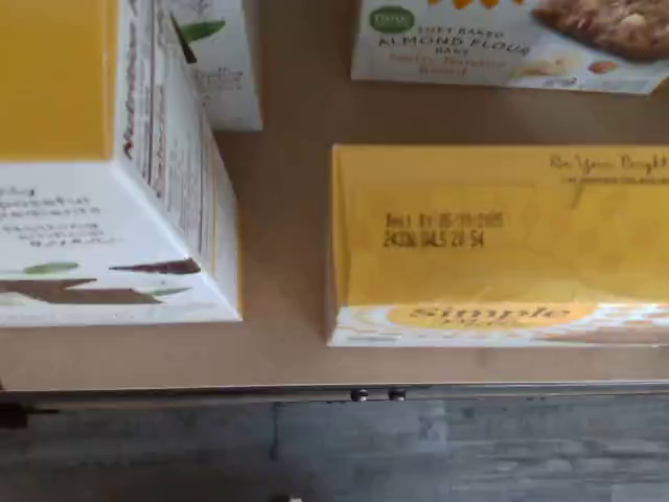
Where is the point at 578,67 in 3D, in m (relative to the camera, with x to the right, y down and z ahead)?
(0.114, -0.095, 0.309)

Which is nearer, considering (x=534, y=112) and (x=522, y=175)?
(x=522, y=175)

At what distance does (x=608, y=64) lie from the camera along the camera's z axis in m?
0.31

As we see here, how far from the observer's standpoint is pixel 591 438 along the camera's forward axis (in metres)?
1.00

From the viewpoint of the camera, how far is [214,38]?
0.23 metres

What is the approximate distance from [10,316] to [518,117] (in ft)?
0.82

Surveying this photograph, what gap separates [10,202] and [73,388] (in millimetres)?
191

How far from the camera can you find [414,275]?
16.2 centimetres

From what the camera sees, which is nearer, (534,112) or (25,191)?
(25,191)

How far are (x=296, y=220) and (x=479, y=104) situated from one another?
0.11 m

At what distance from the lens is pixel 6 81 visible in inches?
3.85

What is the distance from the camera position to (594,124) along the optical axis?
32.6 cm

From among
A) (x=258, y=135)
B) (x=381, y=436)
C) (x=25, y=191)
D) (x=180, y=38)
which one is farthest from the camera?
(x=381, y=436)

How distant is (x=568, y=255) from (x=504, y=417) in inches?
35.15

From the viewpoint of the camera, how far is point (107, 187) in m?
0.11

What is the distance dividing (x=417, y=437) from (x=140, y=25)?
94.0 cm

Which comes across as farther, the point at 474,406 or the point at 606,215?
the point at 474,406

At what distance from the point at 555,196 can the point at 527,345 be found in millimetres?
134

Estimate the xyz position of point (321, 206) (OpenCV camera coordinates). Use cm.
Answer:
(-1.1, -2.7, 30.6)

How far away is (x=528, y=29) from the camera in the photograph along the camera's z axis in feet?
0.91

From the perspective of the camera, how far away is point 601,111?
32.8 cm

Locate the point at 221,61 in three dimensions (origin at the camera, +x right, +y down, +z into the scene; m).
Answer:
(-0.048, -0.078, 0.247)

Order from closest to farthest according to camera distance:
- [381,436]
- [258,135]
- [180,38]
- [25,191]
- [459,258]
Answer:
[25,191]
[459,258]
[180,38]
[258,135]
[381,436]
